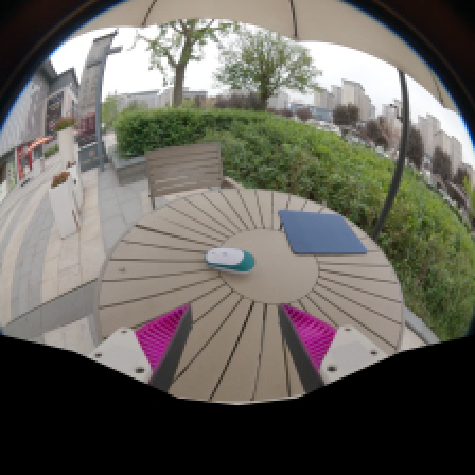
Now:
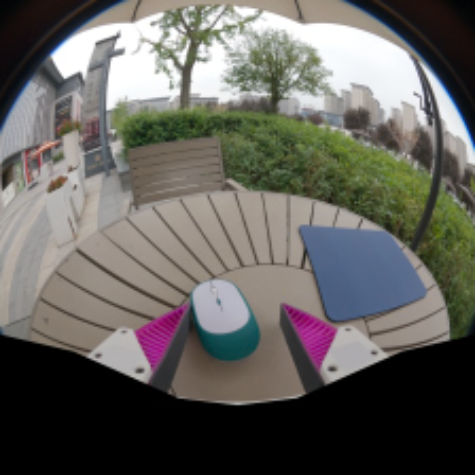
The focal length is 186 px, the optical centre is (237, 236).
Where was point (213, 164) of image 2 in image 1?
[214, 165]
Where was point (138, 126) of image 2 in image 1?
[136, 124]
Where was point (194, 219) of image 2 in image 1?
[215, 206]
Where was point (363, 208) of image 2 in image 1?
[340, 201]
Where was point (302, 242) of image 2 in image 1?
[280, 219]
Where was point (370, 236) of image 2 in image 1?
[327, 218]
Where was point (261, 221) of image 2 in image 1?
[256, 208]
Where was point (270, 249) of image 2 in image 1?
[262, 222]
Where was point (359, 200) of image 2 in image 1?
[336, 194]
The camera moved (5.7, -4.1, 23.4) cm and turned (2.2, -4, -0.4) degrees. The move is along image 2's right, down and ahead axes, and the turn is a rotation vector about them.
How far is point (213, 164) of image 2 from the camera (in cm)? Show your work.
In image 1: (214, 165)
Lens distortion: too large to triangulate
Depth by eye ≈ 86.6 cm
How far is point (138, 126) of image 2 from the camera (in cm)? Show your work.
In image 1: (136, 124)
Lens distortion: too large to triangulate
Depth by eye ≈ 222.5 cm
